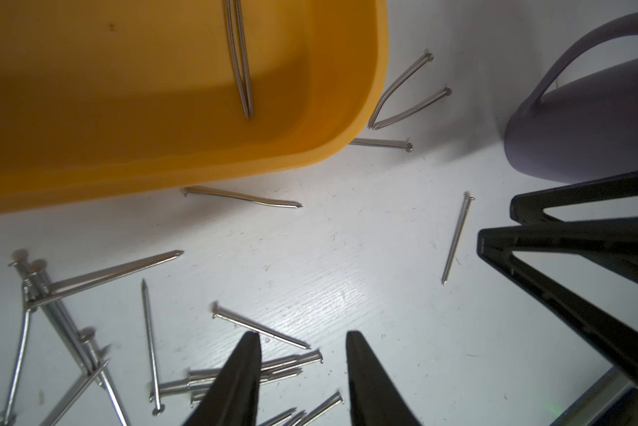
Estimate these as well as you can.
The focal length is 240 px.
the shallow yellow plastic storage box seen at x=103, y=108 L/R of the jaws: left
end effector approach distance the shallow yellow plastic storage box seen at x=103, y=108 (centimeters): 7.6
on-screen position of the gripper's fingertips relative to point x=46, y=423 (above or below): above
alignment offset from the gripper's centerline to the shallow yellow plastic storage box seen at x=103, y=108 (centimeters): left by 10.9, up by 7.1
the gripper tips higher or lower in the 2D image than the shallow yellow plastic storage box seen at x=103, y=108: lower
